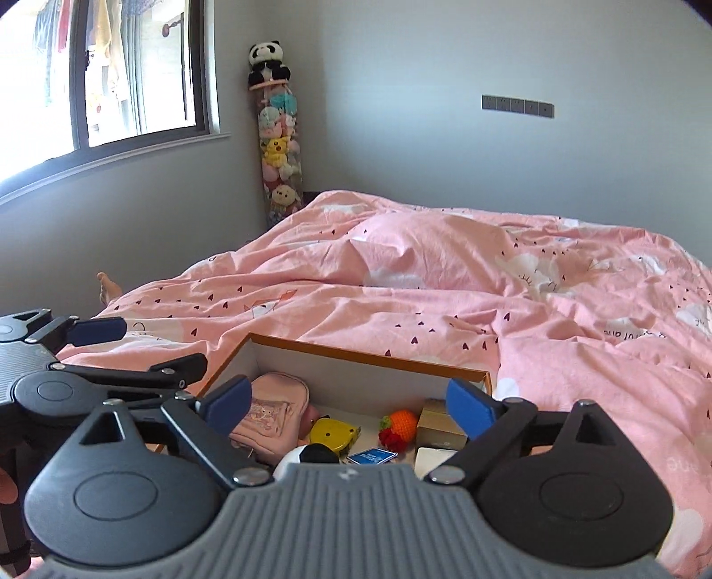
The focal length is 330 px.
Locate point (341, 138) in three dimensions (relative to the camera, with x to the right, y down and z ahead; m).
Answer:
(-0.054, -1.032, 1.951)

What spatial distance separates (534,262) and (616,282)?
0.885 ft

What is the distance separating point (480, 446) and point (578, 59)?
2.178 m

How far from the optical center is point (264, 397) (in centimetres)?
37.8

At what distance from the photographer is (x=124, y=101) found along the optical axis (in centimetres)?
148.7

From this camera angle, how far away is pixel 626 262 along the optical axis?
758 mm

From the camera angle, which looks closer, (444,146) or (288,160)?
(444,146)

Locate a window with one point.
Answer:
[111, 76]

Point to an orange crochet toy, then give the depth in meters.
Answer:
(398,423), 0.368 meters

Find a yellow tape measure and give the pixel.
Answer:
(334, 432)

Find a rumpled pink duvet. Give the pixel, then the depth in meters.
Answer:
(445, 290), 0.653 meters

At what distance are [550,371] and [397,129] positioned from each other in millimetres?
1833

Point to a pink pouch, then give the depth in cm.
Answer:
(276, 410), 36.9 cm

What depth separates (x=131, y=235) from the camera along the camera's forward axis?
129.6 cm

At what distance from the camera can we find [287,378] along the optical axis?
41.7cm

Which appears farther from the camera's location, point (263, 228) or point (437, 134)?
point (263, 228)

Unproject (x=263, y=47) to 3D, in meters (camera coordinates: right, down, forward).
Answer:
(-0.544, -1.597, 1.611)

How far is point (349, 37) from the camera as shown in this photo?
1591 millimetres

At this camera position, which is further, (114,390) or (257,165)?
(257,165)

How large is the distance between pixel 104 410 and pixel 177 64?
216.7cm

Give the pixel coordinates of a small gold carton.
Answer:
(438,421)

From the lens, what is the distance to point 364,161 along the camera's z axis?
1.975m

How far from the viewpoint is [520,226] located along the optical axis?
97.4 centimetres
